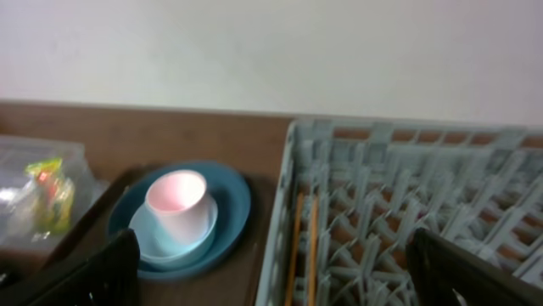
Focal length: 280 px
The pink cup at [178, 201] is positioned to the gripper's left.
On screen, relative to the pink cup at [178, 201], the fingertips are lower.
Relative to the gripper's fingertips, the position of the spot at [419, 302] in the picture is lower.
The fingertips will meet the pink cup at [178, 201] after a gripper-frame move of 0.130 m to the left, 0.153 m down and 0.252 m forward.
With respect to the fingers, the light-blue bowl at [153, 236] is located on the left.
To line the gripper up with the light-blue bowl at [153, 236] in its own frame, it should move 0.169 m to the left and 0.207 m down.
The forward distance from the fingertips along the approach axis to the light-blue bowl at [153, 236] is 0.239 m.
